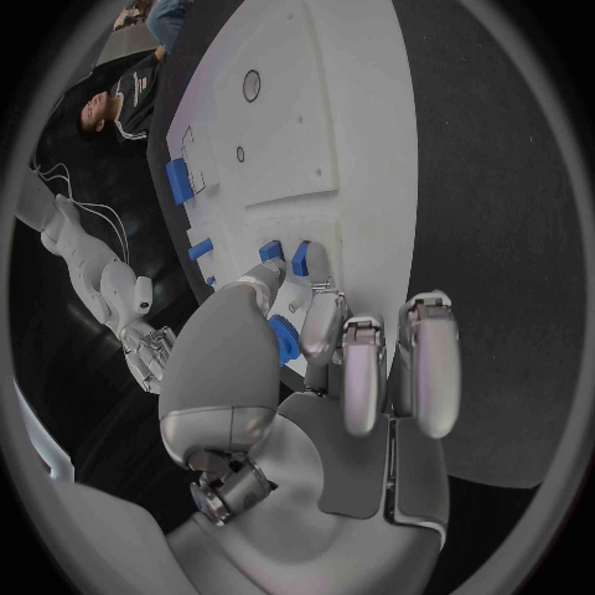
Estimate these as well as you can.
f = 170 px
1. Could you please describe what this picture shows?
A wrist camera looks past a grey robotic hand toward a white table with a white board and several blue pieces, while another robot arm and a person are visible off to the left.
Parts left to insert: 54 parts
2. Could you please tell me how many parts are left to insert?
There are 54 parts left to insert.
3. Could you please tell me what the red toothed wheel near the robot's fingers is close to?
The toothed wheel is actually blue, not red, and it is right beside the robot's thumb and fingers.
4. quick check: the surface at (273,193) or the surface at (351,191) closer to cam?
The closer one is the surface at (351,191).
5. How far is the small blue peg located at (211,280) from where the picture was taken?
Roughly 28.7 cm from the viewpoint.
